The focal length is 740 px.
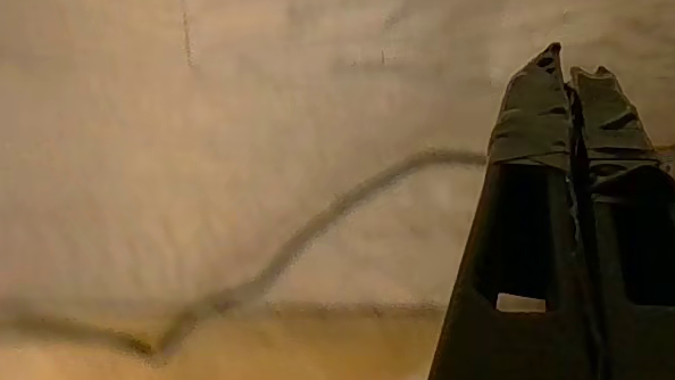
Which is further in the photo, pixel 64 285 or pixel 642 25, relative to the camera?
pixel 64 285

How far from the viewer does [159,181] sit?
723mm

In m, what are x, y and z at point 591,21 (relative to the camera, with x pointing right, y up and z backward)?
(0.207, 0.138, -0.574)

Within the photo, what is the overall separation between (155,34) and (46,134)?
0.146 metres

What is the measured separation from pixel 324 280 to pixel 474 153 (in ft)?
0.639

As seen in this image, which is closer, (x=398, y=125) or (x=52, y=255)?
(x=398, y=125)

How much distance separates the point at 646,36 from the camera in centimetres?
57.0

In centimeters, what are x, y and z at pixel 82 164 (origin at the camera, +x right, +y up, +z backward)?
(-22.5, 2.6, -73.1)

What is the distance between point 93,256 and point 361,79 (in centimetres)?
32.1

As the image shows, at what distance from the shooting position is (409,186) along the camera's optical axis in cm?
67.3

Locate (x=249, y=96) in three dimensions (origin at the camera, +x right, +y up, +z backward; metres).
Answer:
(-0.074, 0.083, -0.668)

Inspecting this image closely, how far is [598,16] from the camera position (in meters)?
0.572

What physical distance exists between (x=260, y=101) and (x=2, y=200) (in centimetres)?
27.0

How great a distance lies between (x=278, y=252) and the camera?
2.399ft

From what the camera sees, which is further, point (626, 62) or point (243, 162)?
point (243, 162)

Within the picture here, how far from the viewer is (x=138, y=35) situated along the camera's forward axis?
2.181ft

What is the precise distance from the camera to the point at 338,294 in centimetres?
73.6

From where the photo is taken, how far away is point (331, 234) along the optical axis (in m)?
0.710

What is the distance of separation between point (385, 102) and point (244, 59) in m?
0.125

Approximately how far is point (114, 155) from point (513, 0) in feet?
1.260

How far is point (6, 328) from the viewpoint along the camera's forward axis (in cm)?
82.8
